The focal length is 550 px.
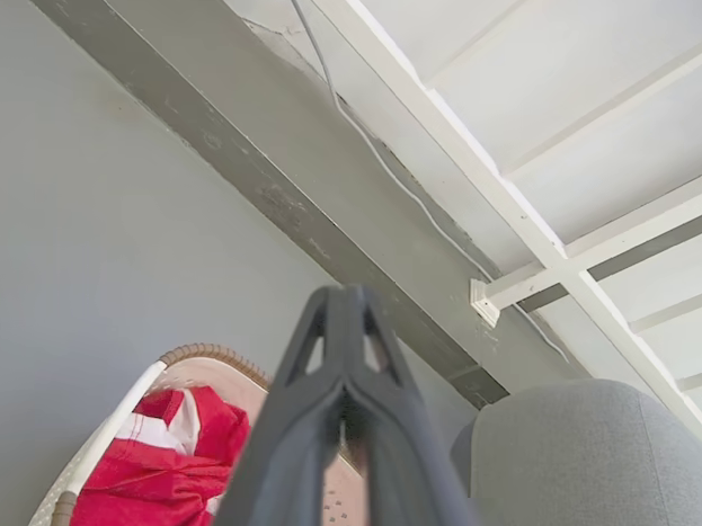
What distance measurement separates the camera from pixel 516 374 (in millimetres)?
1010

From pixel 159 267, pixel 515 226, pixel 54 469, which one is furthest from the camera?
pixel 515 226

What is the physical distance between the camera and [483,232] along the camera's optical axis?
1146mm

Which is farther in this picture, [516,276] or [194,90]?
[516,276]

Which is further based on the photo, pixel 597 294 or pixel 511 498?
pixel 597 294

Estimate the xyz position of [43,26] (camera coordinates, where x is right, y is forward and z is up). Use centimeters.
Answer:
(-37.9, 65.8, 29.3)

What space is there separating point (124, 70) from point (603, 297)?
0.839m

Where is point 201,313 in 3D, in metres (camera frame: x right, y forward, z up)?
(-0.175, 0.636, -0.059)

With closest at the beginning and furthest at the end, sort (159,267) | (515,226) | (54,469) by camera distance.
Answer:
(54,469), (159,267), (515,226)

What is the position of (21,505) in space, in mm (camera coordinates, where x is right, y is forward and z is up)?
(-260, 414, -192)

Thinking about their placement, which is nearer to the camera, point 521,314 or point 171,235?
point 171,235

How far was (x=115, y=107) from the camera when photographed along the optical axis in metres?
0.686

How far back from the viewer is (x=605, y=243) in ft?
2.957

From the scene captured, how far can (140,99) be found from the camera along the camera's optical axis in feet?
2.361

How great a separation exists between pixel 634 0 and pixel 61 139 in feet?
2.708

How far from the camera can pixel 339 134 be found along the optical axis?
943mm

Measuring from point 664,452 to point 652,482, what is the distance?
0.157 ft

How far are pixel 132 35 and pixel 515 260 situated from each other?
830mm

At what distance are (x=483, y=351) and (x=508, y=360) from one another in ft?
0.302

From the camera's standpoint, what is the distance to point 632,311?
3.951ft

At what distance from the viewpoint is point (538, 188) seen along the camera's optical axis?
999 mm

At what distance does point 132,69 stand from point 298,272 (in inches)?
13.74

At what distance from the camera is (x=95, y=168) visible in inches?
24.46
